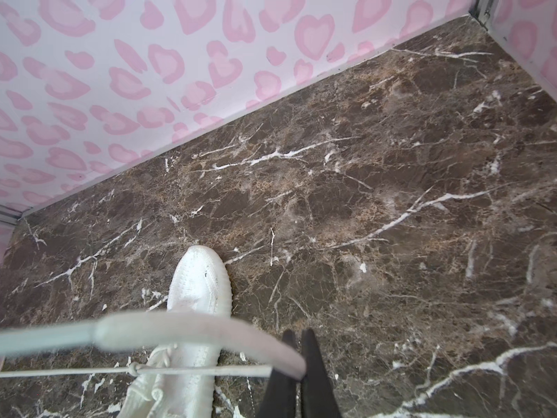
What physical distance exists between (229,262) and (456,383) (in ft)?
1.00

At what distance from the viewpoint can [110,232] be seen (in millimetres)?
509

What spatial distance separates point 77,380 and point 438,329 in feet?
1.74

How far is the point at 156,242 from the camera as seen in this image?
448mm

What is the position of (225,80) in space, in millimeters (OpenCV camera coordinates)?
(-101, -237, 471)

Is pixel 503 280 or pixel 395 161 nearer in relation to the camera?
pixel 503 280

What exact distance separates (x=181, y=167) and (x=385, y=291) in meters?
0.44

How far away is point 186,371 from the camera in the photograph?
302 millimetres

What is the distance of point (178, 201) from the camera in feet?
1.54

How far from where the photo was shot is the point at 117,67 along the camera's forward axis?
435 millimetres

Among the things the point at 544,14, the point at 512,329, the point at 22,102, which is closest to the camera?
the point at 512,329

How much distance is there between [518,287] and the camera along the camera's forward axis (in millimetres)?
222

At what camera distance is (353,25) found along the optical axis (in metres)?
0.41

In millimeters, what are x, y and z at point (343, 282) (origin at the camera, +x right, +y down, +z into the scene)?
(84, 88, 293)

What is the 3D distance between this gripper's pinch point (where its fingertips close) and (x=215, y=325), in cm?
4.2

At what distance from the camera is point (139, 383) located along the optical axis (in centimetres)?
30.3

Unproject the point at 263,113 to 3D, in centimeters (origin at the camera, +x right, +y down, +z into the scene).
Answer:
(-2.9, -17.9, 47.3)

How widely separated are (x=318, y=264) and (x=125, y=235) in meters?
0.39

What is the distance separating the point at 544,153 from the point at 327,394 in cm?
38.1

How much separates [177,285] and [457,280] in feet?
1.18

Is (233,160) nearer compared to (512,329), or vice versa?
(512,329)

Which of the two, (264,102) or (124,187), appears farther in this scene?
(124,187)

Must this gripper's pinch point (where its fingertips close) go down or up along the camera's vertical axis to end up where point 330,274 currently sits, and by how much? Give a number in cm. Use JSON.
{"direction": "down", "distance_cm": 3.0}

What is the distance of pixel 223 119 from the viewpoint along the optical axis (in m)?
0.51

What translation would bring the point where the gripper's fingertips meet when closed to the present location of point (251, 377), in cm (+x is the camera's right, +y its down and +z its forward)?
(-3.9, 14.6, 20.1)

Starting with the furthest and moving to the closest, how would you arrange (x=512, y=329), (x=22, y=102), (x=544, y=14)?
(x=22, y=102) → (x=544, y=14) → (x=512, y=329)

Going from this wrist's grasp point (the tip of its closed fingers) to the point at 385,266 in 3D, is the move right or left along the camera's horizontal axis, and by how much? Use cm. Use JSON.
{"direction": "right", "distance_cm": 12.7}
